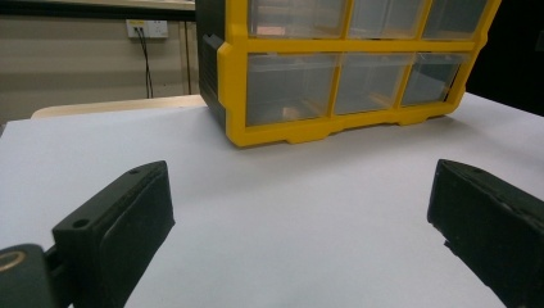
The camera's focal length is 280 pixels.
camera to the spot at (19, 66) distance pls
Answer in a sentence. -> Relative to the camera, the spot at (19, 66) sits at a depth of 1.454 meters.
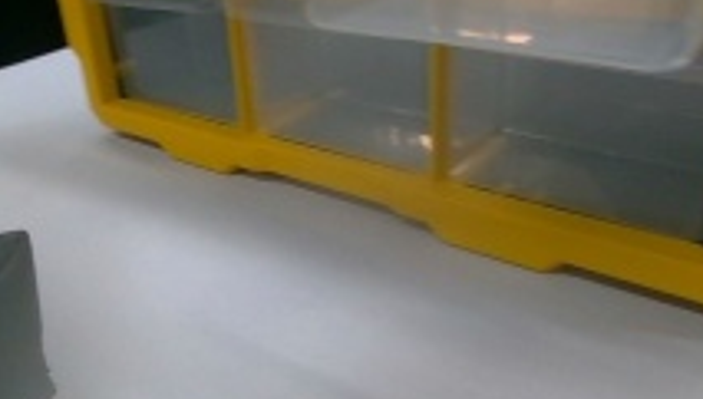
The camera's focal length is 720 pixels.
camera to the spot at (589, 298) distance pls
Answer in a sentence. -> Relative to the camera, the spot at (589, 298) sits at a depth of 0.289 meters.
